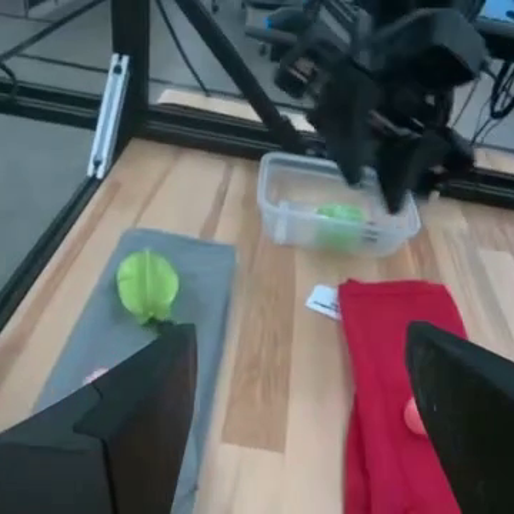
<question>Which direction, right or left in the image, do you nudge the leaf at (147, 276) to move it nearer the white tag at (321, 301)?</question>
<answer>right</answer>
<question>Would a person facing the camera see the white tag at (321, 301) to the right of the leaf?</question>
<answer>no</answer>
